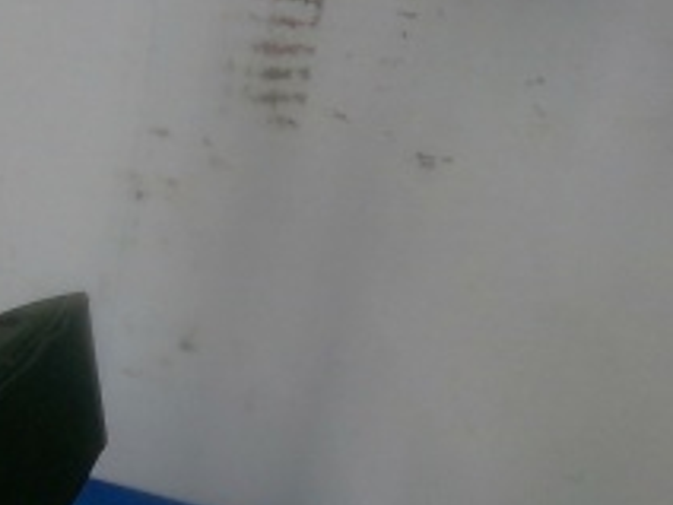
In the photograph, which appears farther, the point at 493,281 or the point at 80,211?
the point at 80,211

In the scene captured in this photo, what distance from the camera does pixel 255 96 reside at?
32.7 centimetres

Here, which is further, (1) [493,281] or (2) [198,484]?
(2) [198,484]

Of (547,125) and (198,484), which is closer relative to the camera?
(547,125)

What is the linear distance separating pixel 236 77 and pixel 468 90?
107 mm

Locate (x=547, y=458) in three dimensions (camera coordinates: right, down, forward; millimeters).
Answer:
(100, 98, 320)

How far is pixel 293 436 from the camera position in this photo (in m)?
0.33

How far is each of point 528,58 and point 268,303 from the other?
0.534ft

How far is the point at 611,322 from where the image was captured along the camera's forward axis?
0.31 meters

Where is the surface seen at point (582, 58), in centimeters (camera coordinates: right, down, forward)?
(10.9, -8.5, 31.0)

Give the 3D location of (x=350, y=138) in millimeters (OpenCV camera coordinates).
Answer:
(7, -52, 323)

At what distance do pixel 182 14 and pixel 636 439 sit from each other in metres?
0.29

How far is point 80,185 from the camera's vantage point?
0.34 meters

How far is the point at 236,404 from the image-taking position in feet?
1.10

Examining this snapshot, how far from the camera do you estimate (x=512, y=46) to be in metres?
0.31

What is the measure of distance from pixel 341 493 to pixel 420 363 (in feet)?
0.25

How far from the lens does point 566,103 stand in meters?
0.31

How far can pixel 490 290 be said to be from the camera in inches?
12.58

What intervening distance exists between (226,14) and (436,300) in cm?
16.4

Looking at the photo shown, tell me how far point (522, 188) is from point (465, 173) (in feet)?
0.09

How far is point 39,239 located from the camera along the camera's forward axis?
0.34 meters
